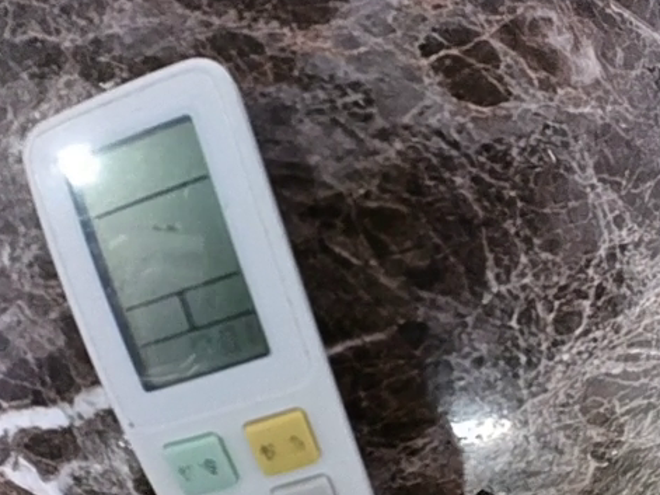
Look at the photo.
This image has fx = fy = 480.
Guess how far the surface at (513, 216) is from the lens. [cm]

The depth is 9.2 centimetres.

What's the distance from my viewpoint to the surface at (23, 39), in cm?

7.7 centimetres from the camera.

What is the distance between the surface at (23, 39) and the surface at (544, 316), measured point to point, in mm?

Straight line: 122 millimetres.

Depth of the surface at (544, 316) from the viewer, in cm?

That's 9.5 centimetres.

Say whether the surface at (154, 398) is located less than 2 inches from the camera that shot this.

No.

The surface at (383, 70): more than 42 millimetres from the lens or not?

Yes.

